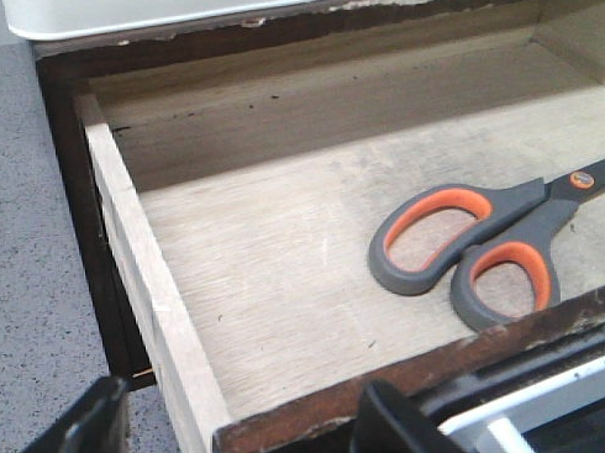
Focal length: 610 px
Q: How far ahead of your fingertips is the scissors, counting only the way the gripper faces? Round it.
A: ~17 cm
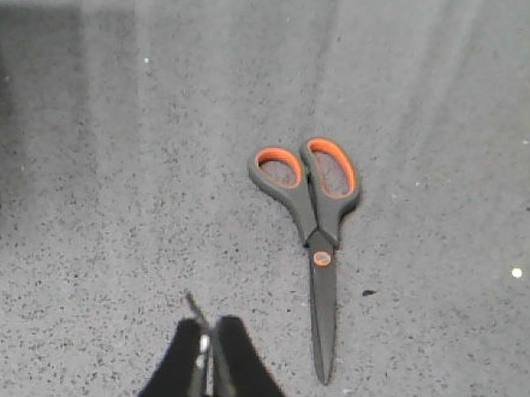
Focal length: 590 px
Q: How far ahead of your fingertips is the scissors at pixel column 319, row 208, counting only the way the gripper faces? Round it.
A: ~26 cm
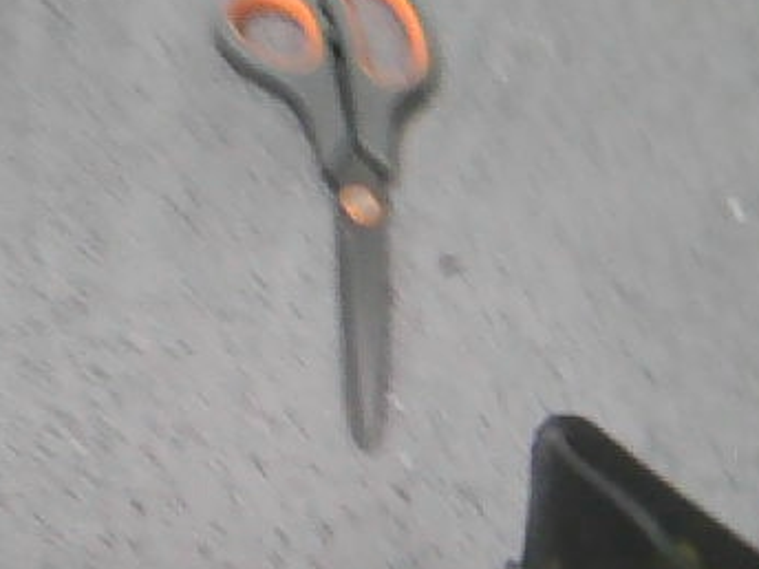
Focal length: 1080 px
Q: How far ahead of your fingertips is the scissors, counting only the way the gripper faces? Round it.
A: ~27 cm
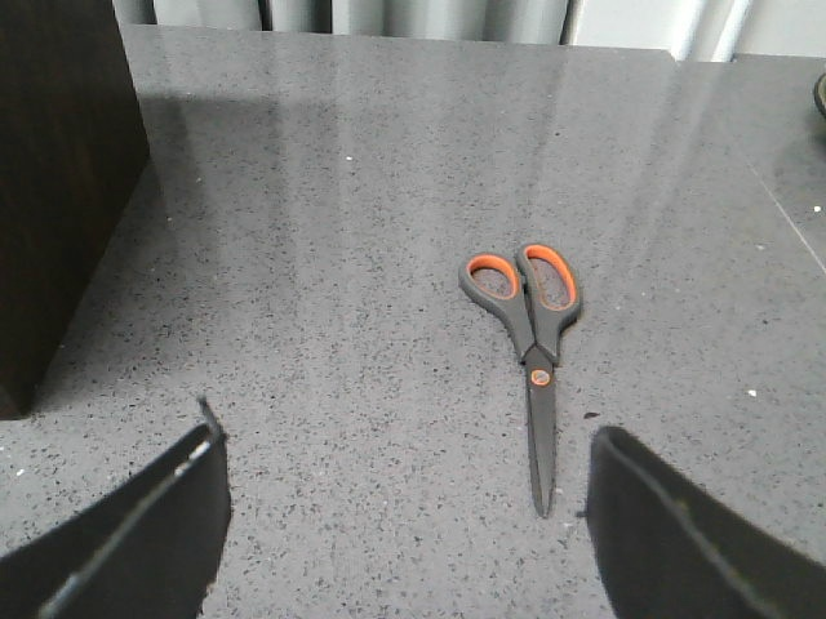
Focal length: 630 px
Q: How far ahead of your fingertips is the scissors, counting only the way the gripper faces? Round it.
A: ~25 cm
